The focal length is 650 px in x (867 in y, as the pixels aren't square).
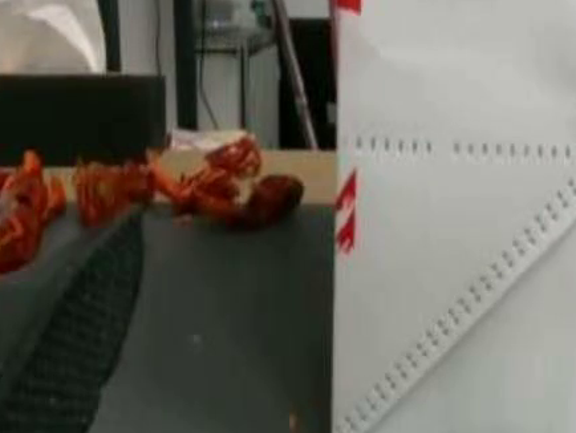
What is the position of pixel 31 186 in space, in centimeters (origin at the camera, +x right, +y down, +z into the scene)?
(-20.3, -1.9, 53.4)

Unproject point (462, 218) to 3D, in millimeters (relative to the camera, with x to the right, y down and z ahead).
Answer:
(63, 0, 224)

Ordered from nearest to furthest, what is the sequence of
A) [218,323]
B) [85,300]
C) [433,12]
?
1. [85,300]
2. [433,12]
3. [218,323]

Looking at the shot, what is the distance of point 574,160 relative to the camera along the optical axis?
214 mm

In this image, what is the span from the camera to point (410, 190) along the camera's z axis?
0.742 ft

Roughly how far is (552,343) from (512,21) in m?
0.089

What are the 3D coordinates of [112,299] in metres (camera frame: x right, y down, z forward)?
(-0.029, 0.010, 0.111)

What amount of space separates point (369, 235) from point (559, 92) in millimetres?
77

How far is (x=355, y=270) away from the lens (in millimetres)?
235

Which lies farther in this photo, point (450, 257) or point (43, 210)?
point (43, 210)

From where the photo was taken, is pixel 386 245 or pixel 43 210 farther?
pixel 43 210

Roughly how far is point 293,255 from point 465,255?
0.848ft

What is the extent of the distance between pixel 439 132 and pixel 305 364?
14.9 cm

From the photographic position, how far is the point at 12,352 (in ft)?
0.282

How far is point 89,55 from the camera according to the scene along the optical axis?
30.63 inches

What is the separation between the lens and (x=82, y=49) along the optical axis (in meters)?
0.775

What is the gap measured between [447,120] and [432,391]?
77 mm

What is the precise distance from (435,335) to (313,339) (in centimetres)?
13.6

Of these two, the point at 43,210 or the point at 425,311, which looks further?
the point at 43,210

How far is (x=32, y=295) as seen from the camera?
9.5 centimetres

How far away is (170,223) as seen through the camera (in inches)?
21.44

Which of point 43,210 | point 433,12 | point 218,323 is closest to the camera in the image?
point 433,12

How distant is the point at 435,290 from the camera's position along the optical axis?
0.755 feet
